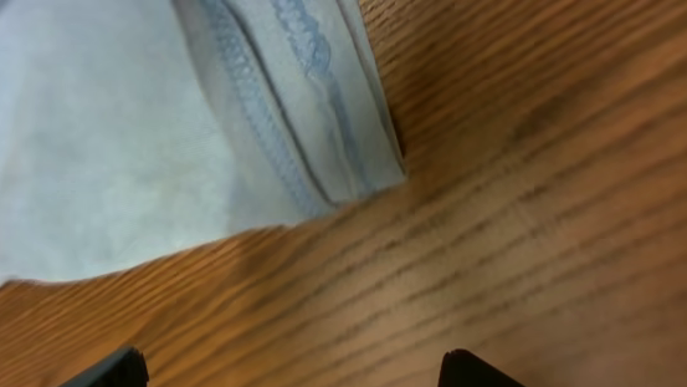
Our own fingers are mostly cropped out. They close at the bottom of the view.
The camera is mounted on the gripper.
Measured along the approach axis, the fingertips are short of the stitched hem at <266, 115> by 5.4 centimeters.
Measured left/right from the fingertips, the stitched hem at <266, 115> sits 0.8 centimeters to the left.
